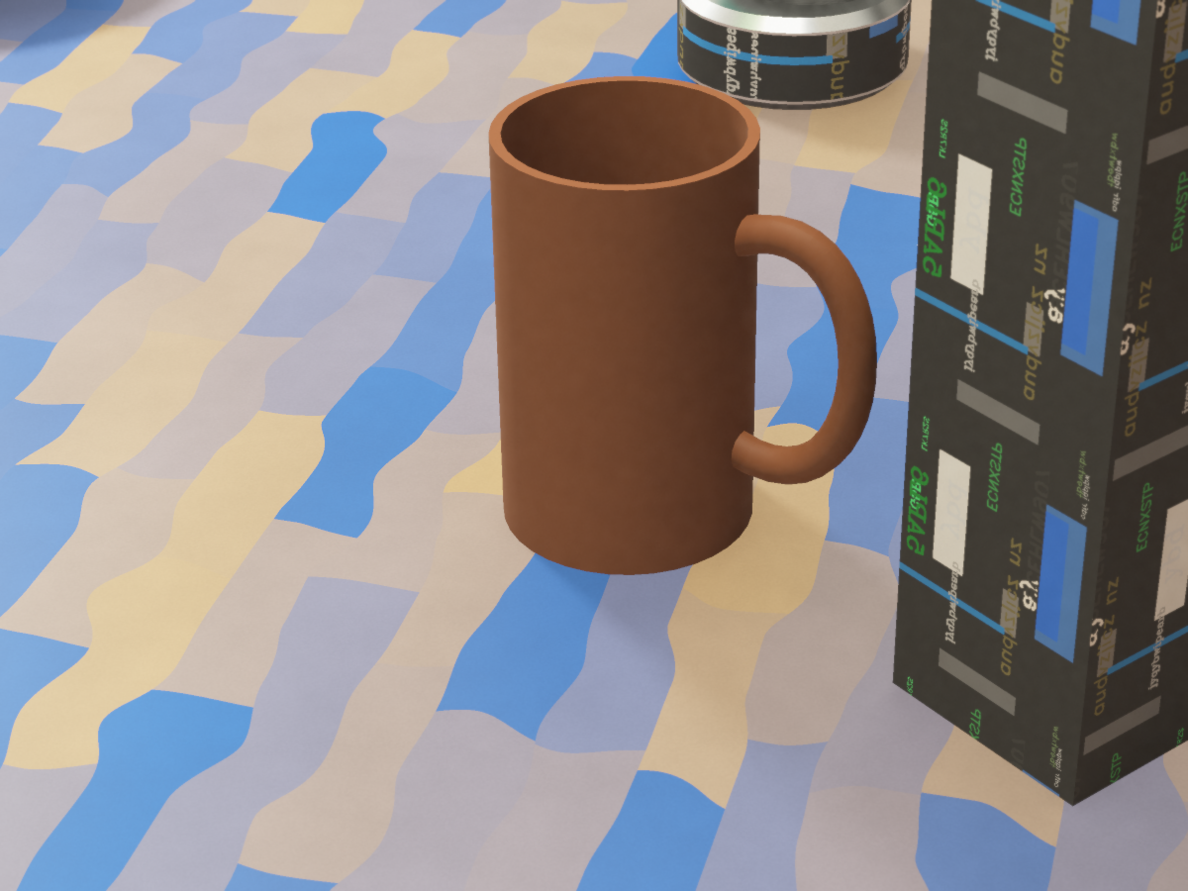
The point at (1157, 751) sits 0.601 metres from the camera.
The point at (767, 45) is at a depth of 0.904 metres.
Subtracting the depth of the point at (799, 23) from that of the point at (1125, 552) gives -0.343 metres.
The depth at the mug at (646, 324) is 0.633 metres.
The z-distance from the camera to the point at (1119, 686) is 0.579 metres.
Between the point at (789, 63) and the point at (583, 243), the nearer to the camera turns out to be the point at (583, 243).
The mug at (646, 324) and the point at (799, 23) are 0.298 metres apart.
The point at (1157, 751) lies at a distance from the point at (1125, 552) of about 0.067 metres.
